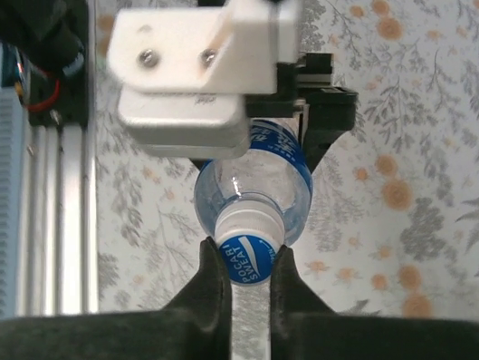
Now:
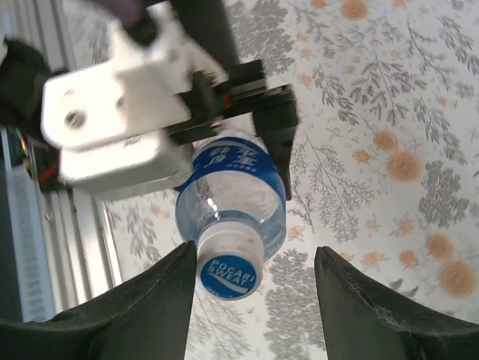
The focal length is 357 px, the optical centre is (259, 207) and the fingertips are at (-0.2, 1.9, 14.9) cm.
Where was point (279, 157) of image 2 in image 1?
[311, 156]
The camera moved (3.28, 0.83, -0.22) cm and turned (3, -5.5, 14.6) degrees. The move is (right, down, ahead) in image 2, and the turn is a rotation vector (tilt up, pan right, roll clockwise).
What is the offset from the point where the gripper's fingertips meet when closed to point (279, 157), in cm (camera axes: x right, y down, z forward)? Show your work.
Same point in image 1: (311, 156)
Lens distortion: small
With the camera's turn undone = (311, 156) rotated by (-3, 5.5, -14.6) degrees = (333, 158)
Parallax in x = 333 - 279 = 54 px
Pixels from centre = 333 - 259 = 74 px
Depth = (focal length * move right - pixels from centre * move ahead) / parallax = (357 * 3.28 - 74 * (-0.22)) / 54 = (1170.96 - (-16.28)) / 54 = 1187.24 / 54 = 22.0 cm
Right of the camera = (x - centre x) * depth / focal length = (279 - 259) * 22.0 / 357 = 1.2 cm
Down from the camera = (y - centre y) * depth / focal length = (157 - 207) * 22.0 / 357 = -3.1 cm
From the fingertips = (right, down, depth) - fingertips = (1.2, -3.1, 22.0) - (-0.2, 1.9, 14.9) = (1.4, -5.0, 7.1) cm
If I closed now, would that point be between the fingertips? no
